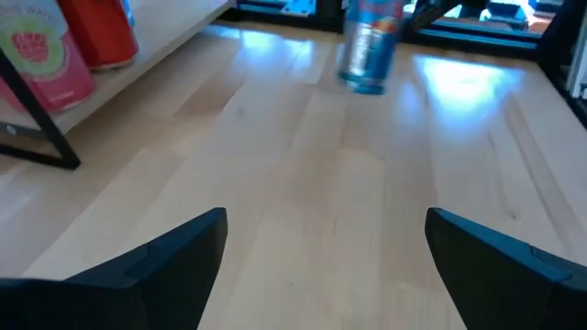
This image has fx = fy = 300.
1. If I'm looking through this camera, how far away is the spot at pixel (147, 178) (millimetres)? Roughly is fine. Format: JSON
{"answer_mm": 264}
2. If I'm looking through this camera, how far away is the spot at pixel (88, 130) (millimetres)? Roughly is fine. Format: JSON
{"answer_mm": 305}
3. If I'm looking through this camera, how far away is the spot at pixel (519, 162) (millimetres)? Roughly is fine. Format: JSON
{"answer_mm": 301}
